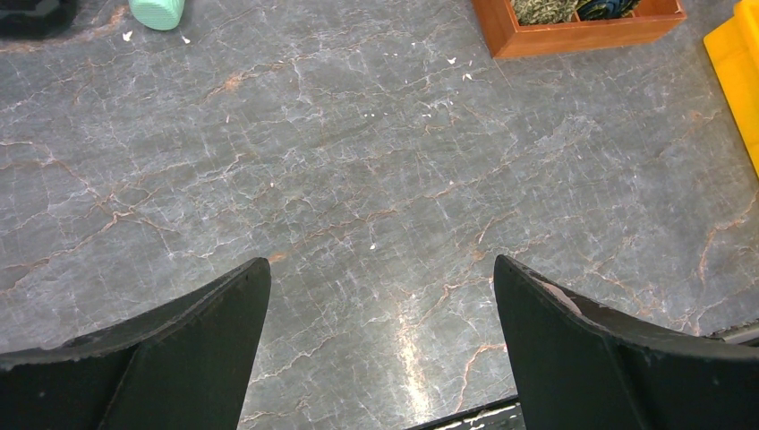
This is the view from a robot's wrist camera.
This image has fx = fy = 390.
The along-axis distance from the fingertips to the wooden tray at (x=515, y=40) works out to 32 cm.
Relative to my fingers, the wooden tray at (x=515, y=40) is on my right.
